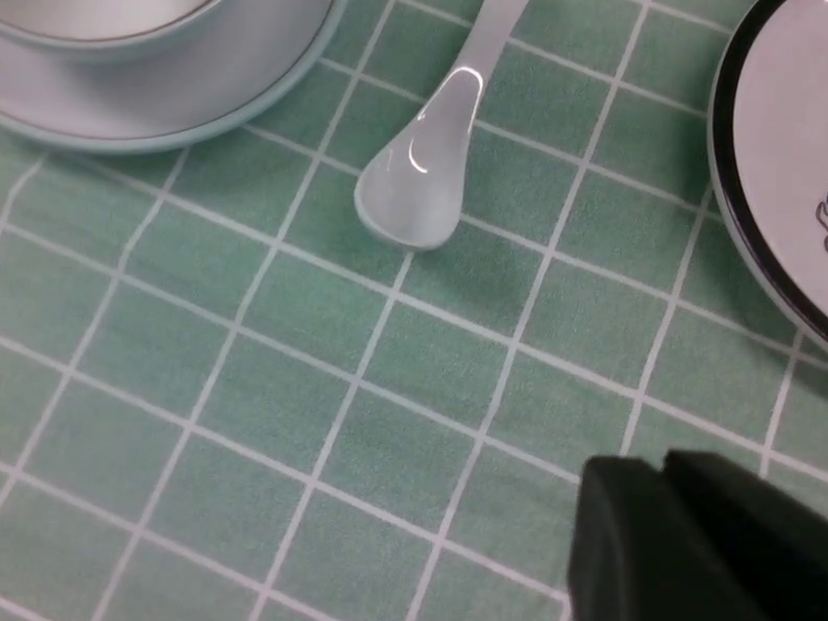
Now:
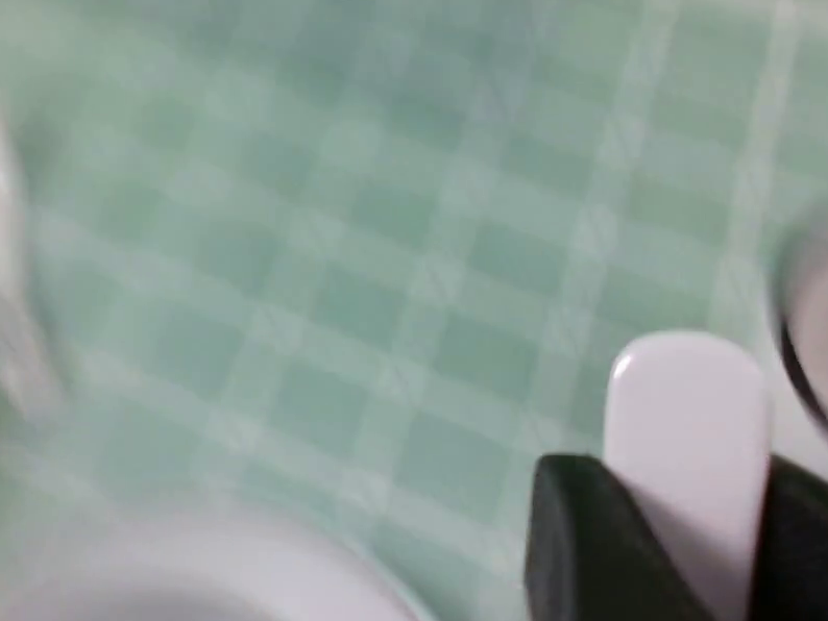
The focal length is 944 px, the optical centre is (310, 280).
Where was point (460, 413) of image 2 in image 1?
out of view
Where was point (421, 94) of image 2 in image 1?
out of view
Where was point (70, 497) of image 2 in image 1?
out of view
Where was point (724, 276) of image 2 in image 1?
out of view
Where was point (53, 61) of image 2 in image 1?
out of view
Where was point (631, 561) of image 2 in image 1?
on the gripper
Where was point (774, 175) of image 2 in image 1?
out of view
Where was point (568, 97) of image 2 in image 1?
out of view
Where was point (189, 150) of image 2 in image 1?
out of view
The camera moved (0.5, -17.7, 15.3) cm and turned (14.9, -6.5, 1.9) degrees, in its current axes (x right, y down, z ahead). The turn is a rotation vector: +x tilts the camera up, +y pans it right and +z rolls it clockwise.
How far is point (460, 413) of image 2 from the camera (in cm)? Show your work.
Same point in image 1: out of view, so can't triangulate
Depth ~ 32.6 cm
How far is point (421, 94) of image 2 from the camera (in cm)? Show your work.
Same point in image 1: out of view, so can't triangulate
Depth ~ 38.4 cm
